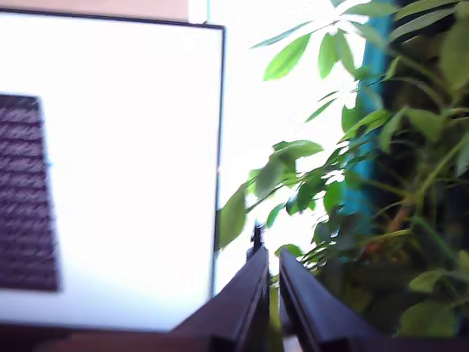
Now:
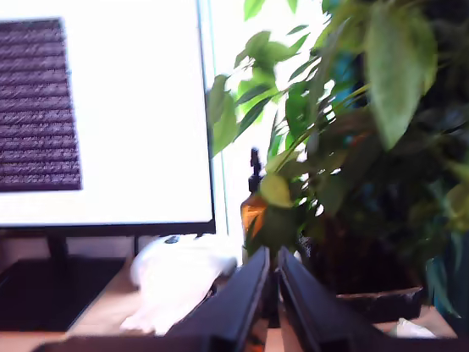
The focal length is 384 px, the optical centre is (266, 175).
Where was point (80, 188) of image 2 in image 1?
[58, 291]
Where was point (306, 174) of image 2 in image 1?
hidden
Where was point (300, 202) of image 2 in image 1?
hidden
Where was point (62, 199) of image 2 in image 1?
[34, 299]
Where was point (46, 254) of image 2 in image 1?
hidden
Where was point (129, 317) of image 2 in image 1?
out of view
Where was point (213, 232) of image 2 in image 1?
hidden
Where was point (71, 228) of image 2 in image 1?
[45, 326]
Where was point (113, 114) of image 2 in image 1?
[98, 220]
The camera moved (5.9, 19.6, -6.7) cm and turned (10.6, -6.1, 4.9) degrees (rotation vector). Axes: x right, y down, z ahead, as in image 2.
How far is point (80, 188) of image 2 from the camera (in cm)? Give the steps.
In image 1: (58, 291)
Lens distortion: small
Corrected for the turn = (58, 291) rotated by (-10.6, 6.1, -4.9) degrees = (108, 382)
Disparity in y = 382 - 188 = 194 px
Pixels from centre = 382 - 175 = 207 px
Depth = (focal length · move down - pixels from centre · move ahead) / disparity = (384 · 19.6 - 207 · (-6.7)) / 194 = (7526.4 - (-1386.9)) / 194 = 8913.3 / 194 = 45.9 cm
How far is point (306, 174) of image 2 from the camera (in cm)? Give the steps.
In image 1: hidden, so can't triangulate
Depth ≈ 43.4 cm
